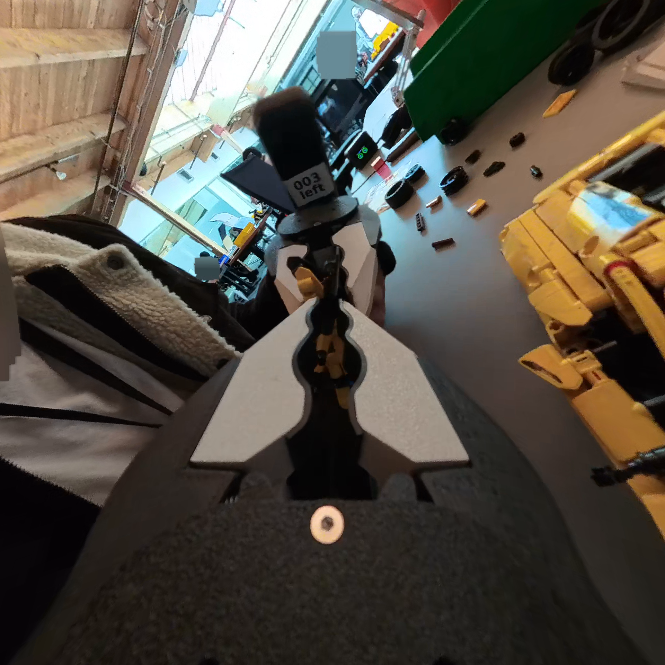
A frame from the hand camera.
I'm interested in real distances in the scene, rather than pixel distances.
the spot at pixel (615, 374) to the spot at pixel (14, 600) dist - 324 mm
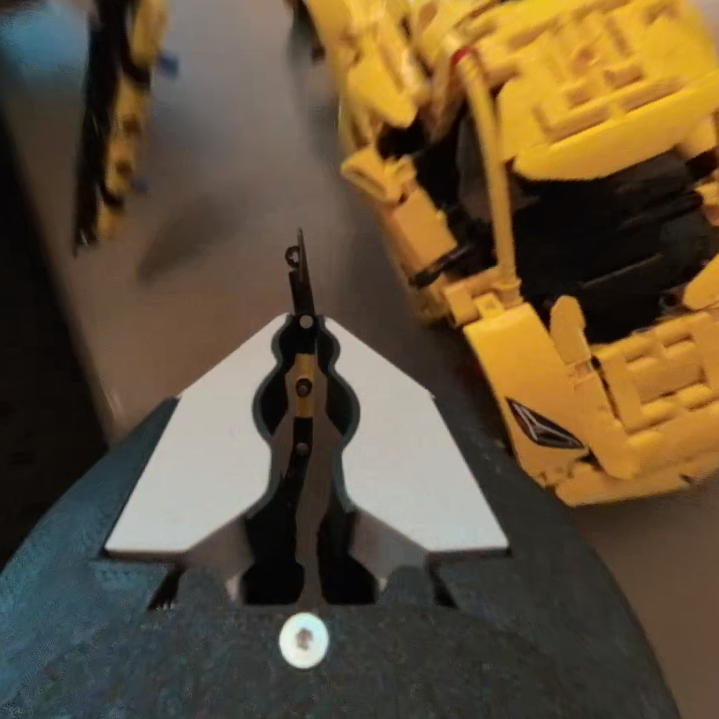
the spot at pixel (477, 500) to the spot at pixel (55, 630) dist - 67 mm
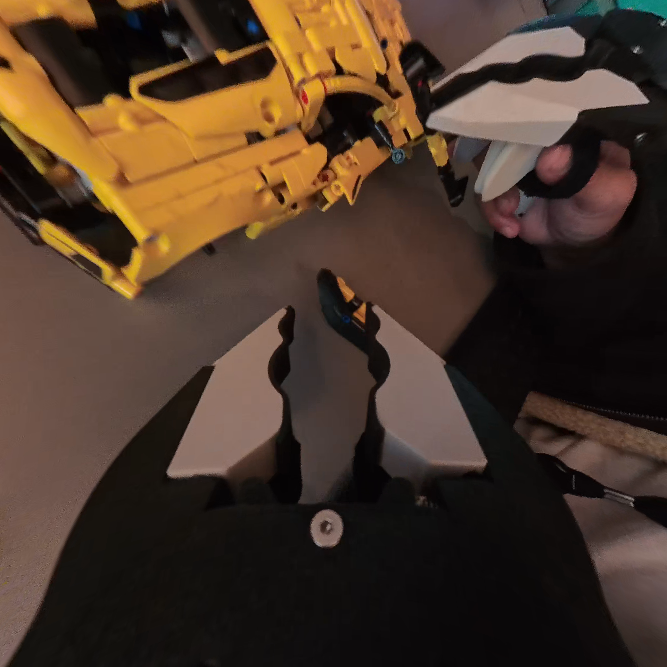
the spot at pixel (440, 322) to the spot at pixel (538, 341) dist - 141 mm
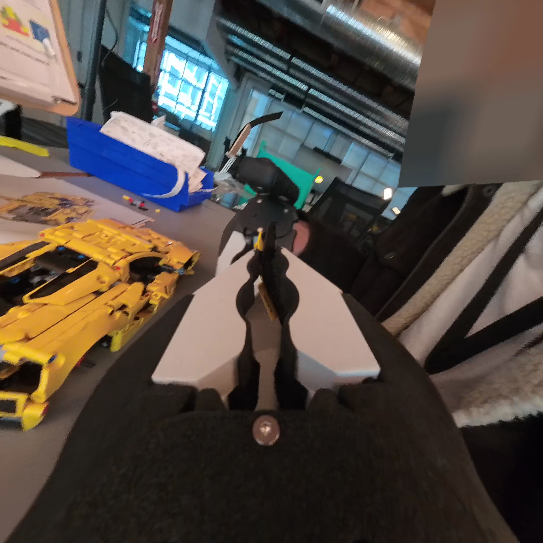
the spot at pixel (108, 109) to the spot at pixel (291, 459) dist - 1535 mm
